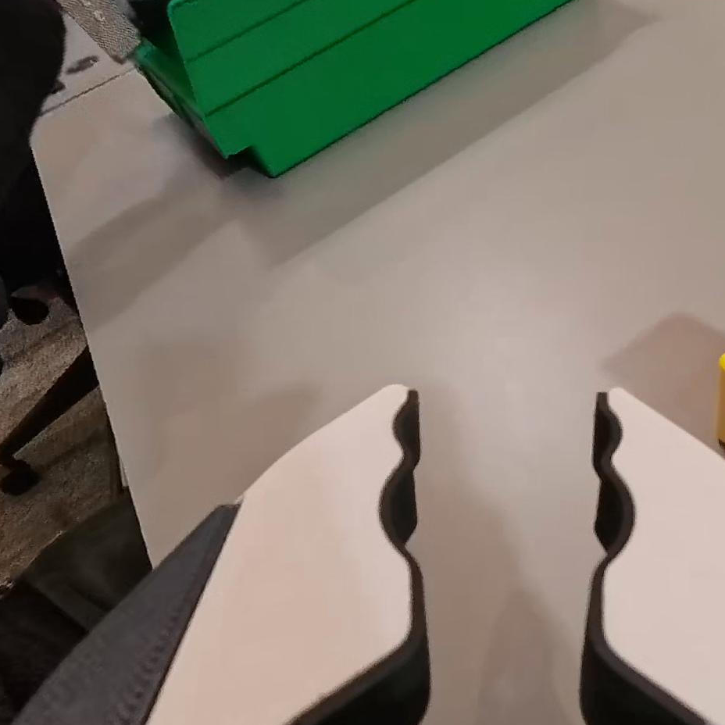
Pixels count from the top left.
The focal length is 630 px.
As far as I can tell, the spot at pixel (10, 327) is 200 cm from the camera.
Measured point to point, the spot at pixel (312, 183) and the spot at pixel (471, 280) are 15 cm apart.
The distance between the lens and the spot at pixel (58, 266) is 96 cm.
Seen from the camera, the spot at pixel (312, 183) lies at a depth of 41 cm.
Measured from the camera, the spot at pixel (208, 555) is 9 cm away.
